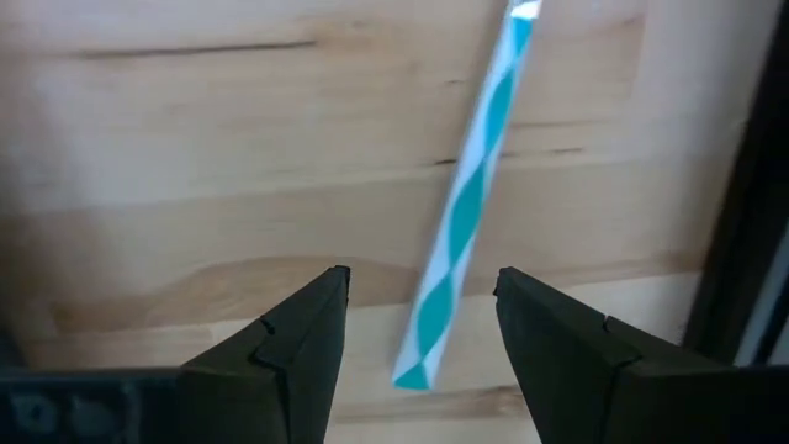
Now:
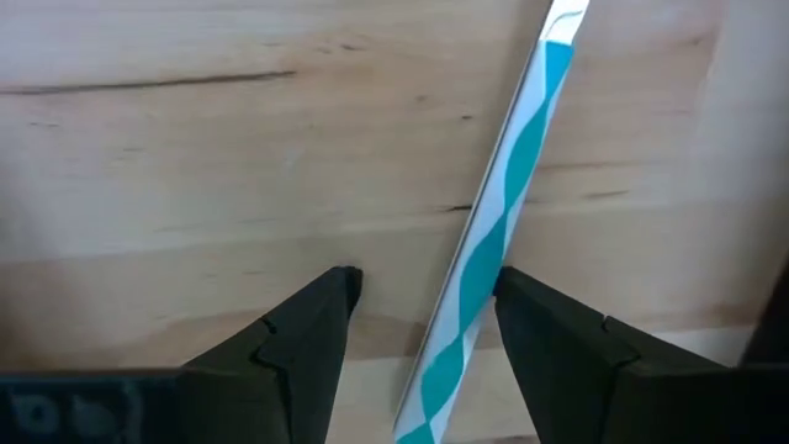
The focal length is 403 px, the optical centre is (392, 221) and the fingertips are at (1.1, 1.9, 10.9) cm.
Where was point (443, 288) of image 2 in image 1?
[432, 241]
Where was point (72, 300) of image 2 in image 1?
[108, 247]
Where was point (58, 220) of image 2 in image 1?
[104, 171]
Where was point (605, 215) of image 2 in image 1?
[567, 168]
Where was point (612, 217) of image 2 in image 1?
[572, 171]
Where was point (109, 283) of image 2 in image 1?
[142, 230]
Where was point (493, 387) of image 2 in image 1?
[479, 335]
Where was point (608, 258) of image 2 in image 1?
[571, 208]
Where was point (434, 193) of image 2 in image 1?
[424, 147]
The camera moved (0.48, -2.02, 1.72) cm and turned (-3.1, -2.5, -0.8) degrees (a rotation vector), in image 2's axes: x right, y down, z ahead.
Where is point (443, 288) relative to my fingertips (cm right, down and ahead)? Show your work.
Match in image 1: (432, 241)
Lens distortion: small
Corrected for the turn = (432, 241) rotated by (3.1, 2.5, 0.8) degrees = (450, 220)
Shift in y = 220 − 288 = -68 px
Pixels from centre = 220 − 221 = -1 px
Depth = (focal length × move down − pixels from centre × move ahead) ÷ shift = (403 × (-2.02) − (-1) × 1.72) ÷ (-68) = (-814.06 − (-1.72)) ÷ (-68) = -812.34 ÷ (-68) = 11.9 cm
Right of the camera = (x − centre x) × depth ÷ focal length = (443 − 392) × 11.9 ÷ 403 = 1.5 cm
Down from the camera = (y − centre y) × depth ÷ focal length = (288 − 221) × 11.9 ÷ 403 = 2.0 cm
From the fingertips = (right, down, depth) − fingertips = (1.5, 2.0, 11.9) − (1.1, 1.9, 10.9) = (0.4, 0.1, 1.0) cm
Between the fingers? maybe
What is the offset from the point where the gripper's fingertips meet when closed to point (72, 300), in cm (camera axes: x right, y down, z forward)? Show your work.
Match in image 1: (108, 247)
Lens distortion: small
Corrected for the turn = (108, 247) rotated by (3.1, 2.5, 0.8) degrees = (134, 221)
Shift in y = 221 − 300 = -79 px
Pixels from centre = 221 − 221 = 0 px
Depth = (focal length × move down − pixels from centre × move ahead) ÷ shift = (403 × (-2.02) − 0 × 1.72) ÷ (-79) = (-814.06 − 0) ÷ (-79) = -814.06 ÷ (-79) = 10.3 cm
Right of the camera = (x − centre x) × depth ÷ focal length = (72 − 392) × 10.3 ÷ 403 = -8.2 cm
Down from the camera = (y − centre y) × depth ÷ focal length = (300 − 221) × 10.3 ÷ 403 = 2.0 cm
From the fingertips = (right, down, depth) − fingertips = (-8.2, 2.0, 10.3) − (1.1, 1.9, 10.9) = (-9.3, 0.1, -0.6) cm
Between the fingers? no
